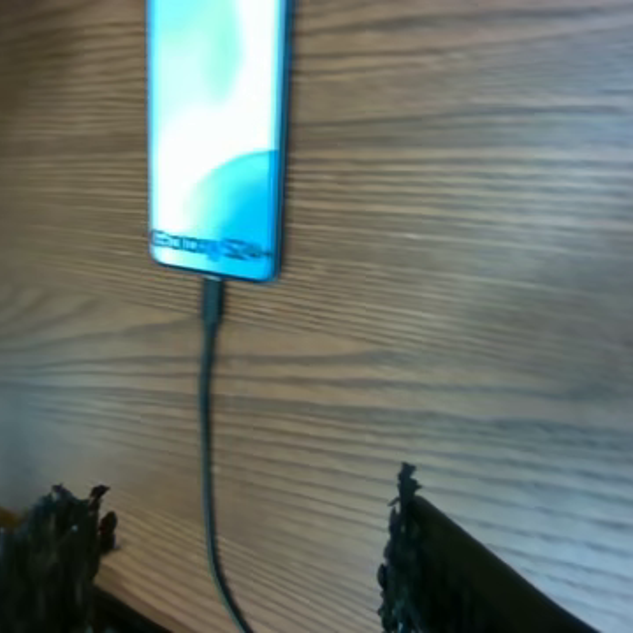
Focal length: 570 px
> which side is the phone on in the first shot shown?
left
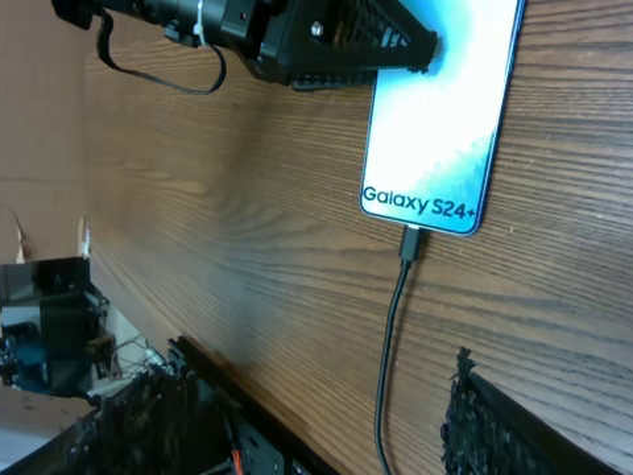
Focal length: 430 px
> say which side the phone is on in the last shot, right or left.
right
